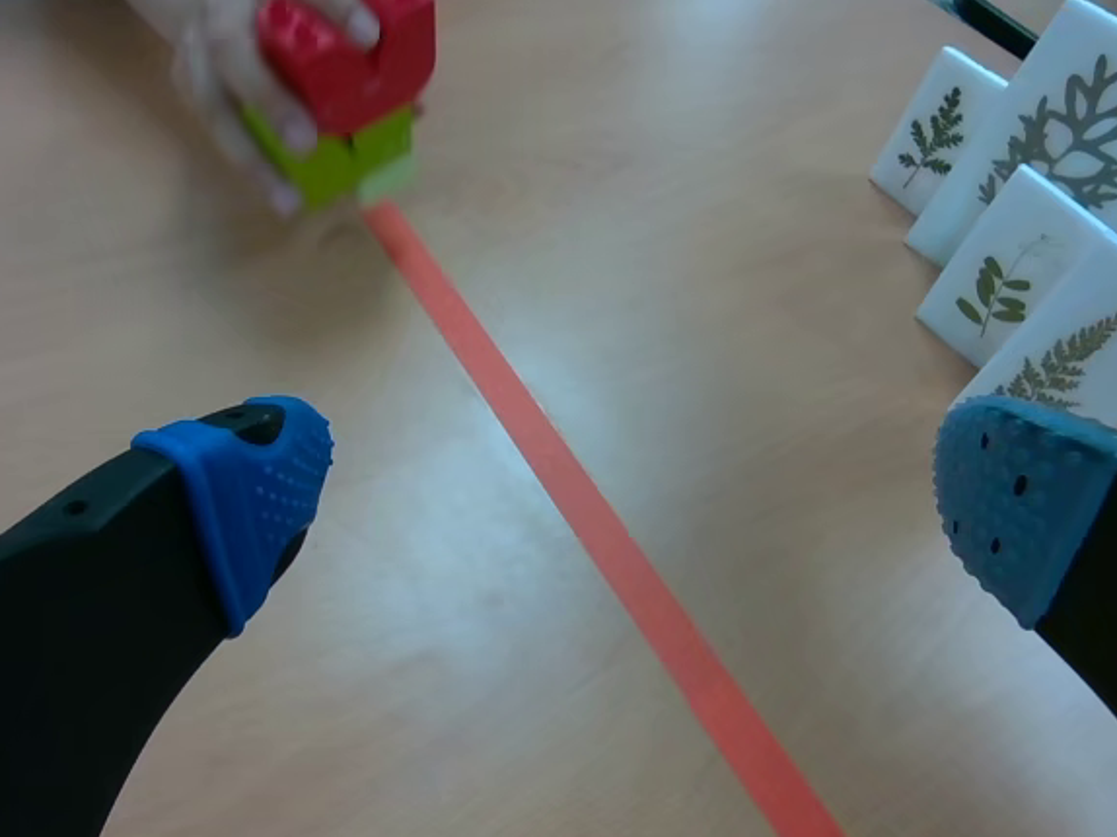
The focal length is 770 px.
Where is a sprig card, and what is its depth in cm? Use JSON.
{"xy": [1012, 269], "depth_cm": 37.6}
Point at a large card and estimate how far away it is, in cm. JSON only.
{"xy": [1082, 119], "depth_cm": 36.9}
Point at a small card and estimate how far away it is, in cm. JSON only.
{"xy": [940, 131], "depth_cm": 45.2}
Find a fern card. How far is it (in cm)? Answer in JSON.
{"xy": [1092, 345], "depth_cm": 32.0}
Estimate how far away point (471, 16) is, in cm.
53.7
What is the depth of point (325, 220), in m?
0.391
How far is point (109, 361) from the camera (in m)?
0.321
